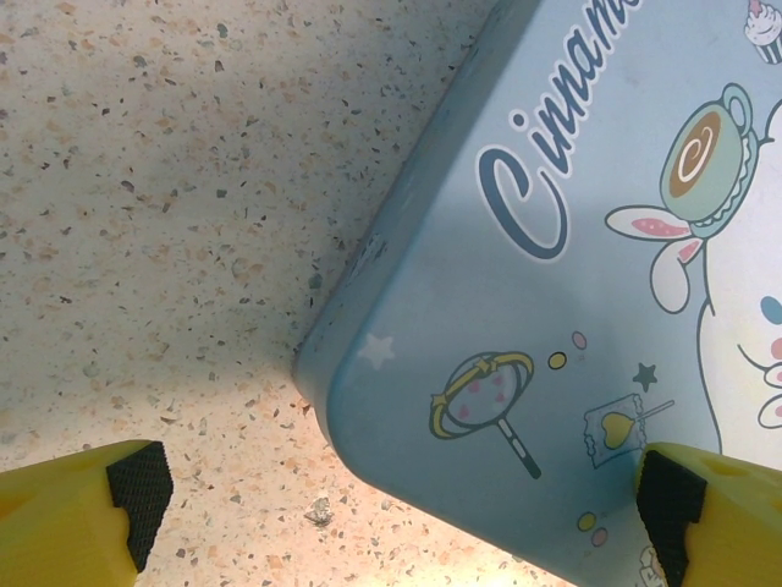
> To aim straight at the tin at 537,307, how far up or down in the tool frame should the gripper travel (mm)?
31 up
> What's the sideways correction so the jaws line up with the tin at 537,307 (mm)?
25 right
> Along the approach vector, what's the offset from the TCP to the tin at 537,307 (mm)? Just the number.
10
